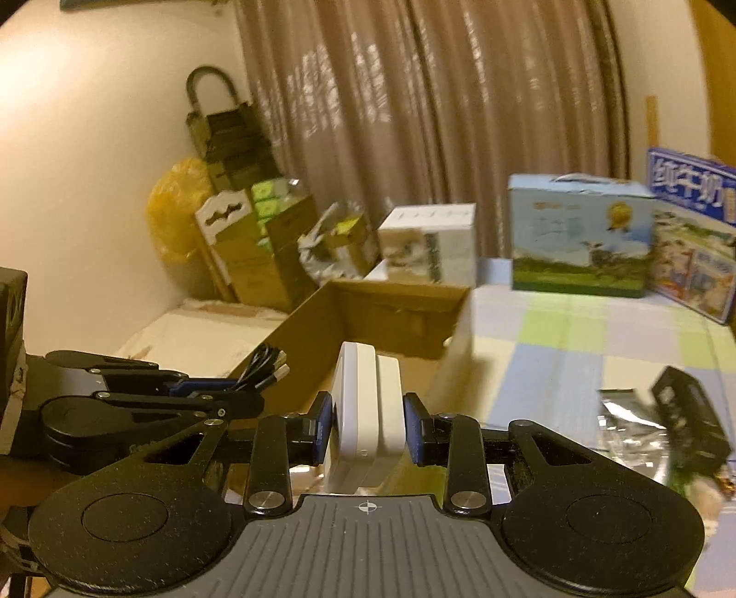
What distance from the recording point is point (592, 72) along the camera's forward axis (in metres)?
0.848

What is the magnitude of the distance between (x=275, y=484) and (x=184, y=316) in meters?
1.645

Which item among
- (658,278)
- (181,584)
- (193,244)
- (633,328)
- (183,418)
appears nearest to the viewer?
(181,584)

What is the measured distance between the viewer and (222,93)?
1566 mm

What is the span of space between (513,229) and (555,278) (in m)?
0.124

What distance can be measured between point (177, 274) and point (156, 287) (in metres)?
0.138

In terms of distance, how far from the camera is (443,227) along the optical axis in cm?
60.6

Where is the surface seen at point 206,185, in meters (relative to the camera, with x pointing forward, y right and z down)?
(1.395, -0.747, -0.619)

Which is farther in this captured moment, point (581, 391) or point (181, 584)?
point (581, 391)

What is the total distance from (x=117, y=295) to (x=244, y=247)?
0.734m

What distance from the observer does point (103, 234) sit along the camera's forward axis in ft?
3.879

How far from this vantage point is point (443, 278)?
2.180 ft

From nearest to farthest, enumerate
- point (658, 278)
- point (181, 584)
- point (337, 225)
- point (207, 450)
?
point (181, 584) → point (207, 450) → point (658, 278) → point (337, 225)

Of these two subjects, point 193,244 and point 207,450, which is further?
point 193,244

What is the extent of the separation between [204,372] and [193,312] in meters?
0.527

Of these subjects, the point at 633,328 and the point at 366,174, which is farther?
the point at 366,174

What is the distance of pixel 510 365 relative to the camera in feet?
1.532

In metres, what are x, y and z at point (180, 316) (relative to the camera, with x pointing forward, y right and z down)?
(1.482, -0.899, -0.010)

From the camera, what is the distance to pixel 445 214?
648mm

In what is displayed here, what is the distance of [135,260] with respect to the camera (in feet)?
4.450

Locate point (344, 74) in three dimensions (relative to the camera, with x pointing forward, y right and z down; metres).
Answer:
(1.379, -0.111, -1.199)

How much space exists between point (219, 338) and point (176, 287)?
57.3cm

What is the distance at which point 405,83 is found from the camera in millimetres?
1273
